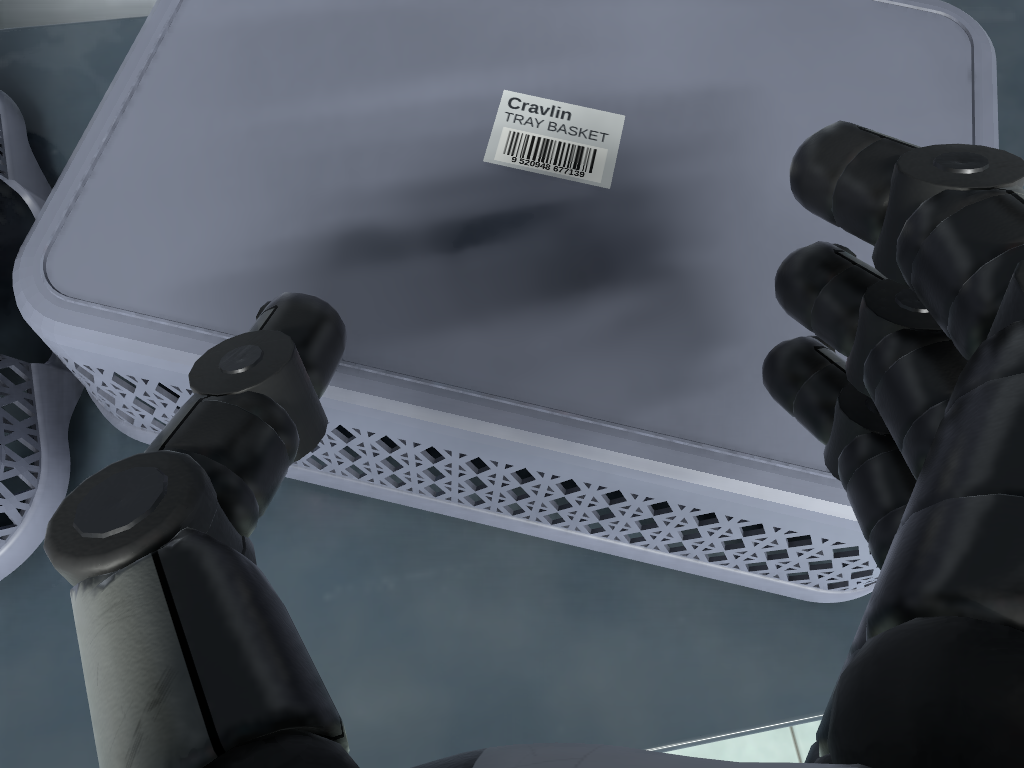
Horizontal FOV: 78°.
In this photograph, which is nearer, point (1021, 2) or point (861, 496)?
point (861, 496)

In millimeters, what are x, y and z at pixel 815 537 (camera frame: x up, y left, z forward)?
(-46, -90, 188)

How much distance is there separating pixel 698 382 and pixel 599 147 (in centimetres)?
8.5

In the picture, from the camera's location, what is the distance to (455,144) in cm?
20.8

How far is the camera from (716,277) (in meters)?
0.196

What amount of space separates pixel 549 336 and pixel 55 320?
14.3cm

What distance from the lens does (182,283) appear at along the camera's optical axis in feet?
0.616

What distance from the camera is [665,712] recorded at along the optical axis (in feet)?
0.772

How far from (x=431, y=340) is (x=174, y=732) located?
0.432ft

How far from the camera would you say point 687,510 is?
0.191m

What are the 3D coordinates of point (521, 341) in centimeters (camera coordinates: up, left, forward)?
(1.2, -0.3, 18.6)

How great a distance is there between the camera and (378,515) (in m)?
0.254

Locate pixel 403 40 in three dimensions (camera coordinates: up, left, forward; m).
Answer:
(0.119, 0.038, 0.221)

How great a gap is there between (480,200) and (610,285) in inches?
1.95

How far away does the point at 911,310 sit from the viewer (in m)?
0.103

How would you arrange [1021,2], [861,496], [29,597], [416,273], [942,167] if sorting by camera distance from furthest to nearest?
[1021,2] > [29,597] > [416,273] > [861,496] > [942,167]

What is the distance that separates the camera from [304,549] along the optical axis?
0.815 feet

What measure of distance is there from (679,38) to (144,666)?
241 millimetres

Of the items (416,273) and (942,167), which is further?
(416,273)

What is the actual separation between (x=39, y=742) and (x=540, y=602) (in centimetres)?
18.4

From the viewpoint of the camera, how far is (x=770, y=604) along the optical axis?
0.817 ft

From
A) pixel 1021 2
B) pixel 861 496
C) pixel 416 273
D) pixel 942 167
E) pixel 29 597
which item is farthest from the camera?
pixel 1021 2

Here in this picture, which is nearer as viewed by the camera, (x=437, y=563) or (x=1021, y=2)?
(x=437, y=563)
